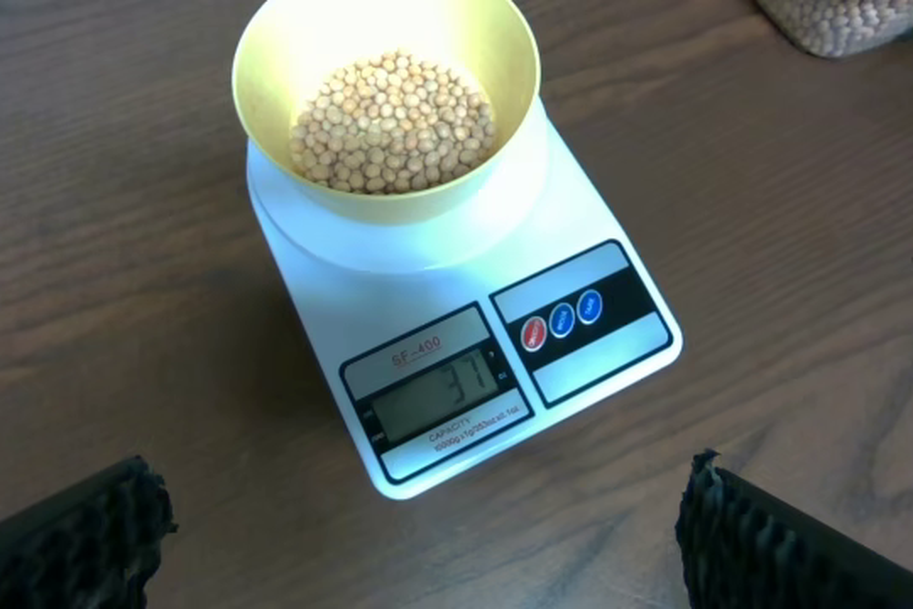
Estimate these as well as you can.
Input: Side of the display with respect to the end effector: left or right?
Output: Right
Input: Looking at this photo, what's the depth of the white scale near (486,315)? (in m)
Output: 0.24 metres
Input: how far forward along the gripper's pointing direction is the pale-yellow bowl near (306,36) relative to the finger tips
(in m)
Output: 0.19 metres
